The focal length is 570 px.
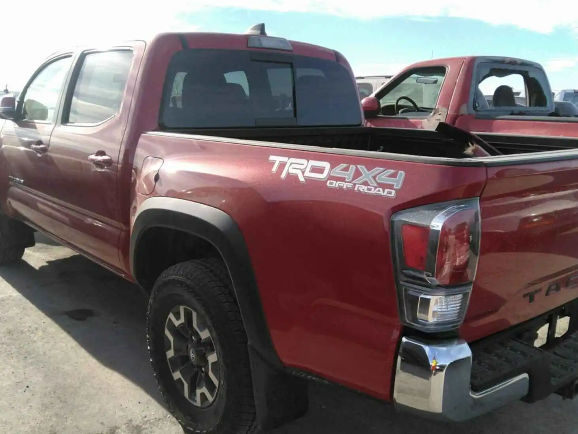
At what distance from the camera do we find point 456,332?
1.82 meters

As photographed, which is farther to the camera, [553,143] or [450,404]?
[553,143]

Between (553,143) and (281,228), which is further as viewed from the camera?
(553,143)

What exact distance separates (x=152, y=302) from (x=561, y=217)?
6.21ft

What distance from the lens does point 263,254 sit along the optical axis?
2.17 meters

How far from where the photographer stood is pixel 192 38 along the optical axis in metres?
3.29

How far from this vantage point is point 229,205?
2306 millimetres

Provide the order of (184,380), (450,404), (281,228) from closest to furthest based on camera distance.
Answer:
1. (450,404)
2. (281,228)
3. (184,380)

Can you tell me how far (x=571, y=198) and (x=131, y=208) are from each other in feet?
6.86

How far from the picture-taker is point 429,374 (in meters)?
1.73

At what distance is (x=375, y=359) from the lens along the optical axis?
6.17ft

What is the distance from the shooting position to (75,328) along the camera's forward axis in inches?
158

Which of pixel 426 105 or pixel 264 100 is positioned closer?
pixel 264 100

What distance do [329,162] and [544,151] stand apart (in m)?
1.65

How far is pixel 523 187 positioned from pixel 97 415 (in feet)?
7.80

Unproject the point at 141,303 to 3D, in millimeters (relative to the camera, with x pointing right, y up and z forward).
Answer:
(-1212, -710, 4590)

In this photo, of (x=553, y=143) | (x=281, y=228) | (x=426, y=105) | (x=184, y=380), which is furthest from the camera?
(x=426, y=105)

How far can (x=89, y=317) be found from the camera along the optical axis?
4239mm

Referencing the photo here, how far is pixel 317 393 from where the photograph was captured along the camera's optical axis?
3273 millimetres

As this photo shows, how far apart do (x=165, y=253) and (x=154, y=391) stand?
2.74 ft

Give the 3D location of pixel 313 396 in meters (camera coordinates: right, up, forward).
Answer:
(0.14, -1.04, 3.23)

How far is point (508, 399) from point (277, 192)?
1098mm

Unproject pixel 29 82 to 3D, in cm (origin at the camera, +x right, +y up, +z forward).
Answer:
(-210, 109, 458)
